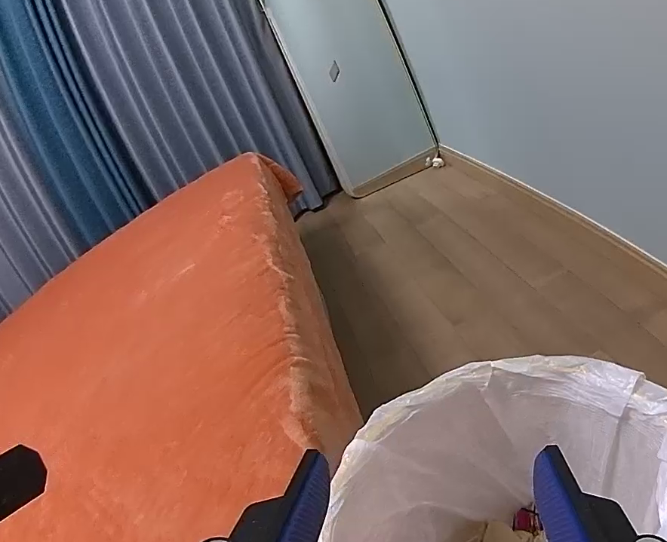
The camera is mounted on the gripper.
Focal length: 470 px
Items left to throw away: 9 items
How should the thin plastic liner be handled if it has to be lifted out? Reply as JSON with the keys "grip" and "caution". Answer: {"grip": "gather the rim together and hold it firmly from the top", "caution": "lift slowly so the thin plastic doesn't tear or spill what's inside"}
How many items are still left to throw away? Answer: 9 items are left.
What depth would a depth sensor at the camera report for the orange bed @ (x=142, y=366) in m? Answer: 0.653 m
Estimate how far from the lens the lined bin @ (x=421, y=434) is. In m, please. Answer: 0.331 m
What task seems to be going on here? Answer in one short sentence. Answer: The gripper seems to be dropping something into a bin or reaching into it.
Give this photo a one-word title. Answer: Bedroom
